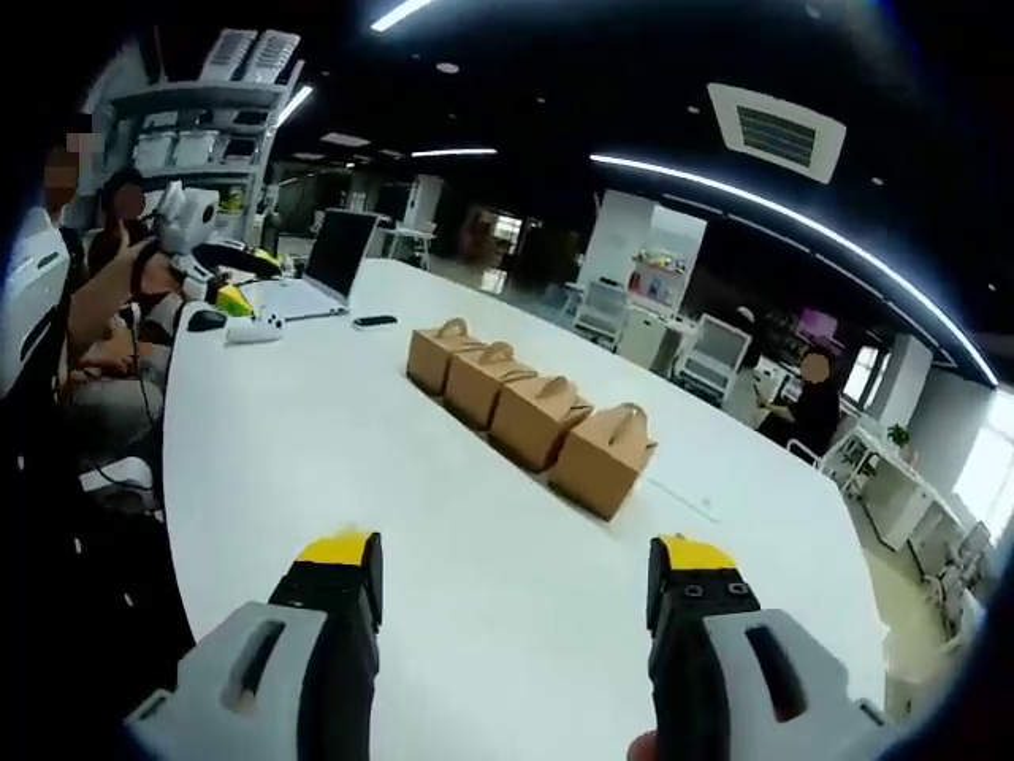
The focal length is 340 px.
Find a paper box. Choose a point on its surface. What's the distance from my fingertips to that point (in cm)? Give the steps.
Where the fingertips would meet: at (543, 519), depth ≈ 12.8 cm
Paper box: at (477, 376), depth ≈ 47.4 cm
Ahead = object depth - fingertip depth = 47.4 - 12.8 = 34.6 cm
Right of the fingertips ≈ -6.5 cm
Down from the fingertips ≈ -6.4 cm
Straight-line distance = sqrt(ahead^2 + right^2 + down^2) = sqrt(34.6^2 + (-6.5)^2 + (-6.4)^2) = 35.8 cm
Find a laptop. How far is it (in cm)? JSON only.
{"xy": [322, 292], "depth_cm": 82.2}
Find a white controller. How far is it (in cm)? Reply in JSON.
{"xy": [259, 332], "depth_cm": 49.9}
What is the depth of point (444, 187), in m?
5.188
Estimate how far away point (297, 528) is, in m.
0.239
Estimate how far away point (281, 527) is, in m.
0.232
